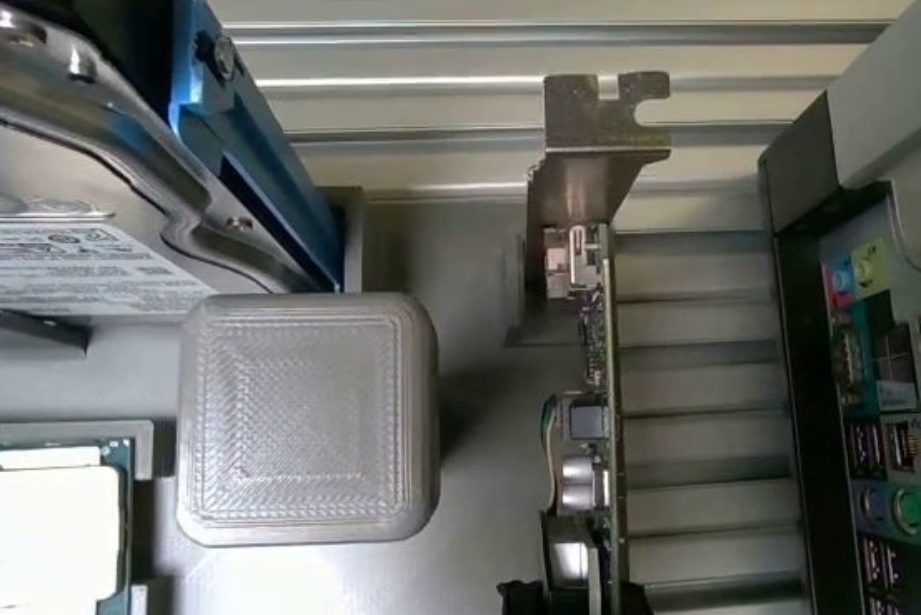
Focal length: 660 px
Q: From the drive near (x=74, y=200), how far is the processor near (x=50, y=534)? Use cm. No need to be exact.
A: 13
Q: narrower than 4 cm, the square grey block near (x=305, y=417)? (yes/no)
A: yes
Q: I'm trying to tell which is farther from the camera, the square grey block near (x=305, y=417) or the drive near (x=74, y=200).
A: drive
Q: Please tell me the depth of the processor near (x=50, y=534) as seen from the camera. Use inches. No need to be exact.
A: 7
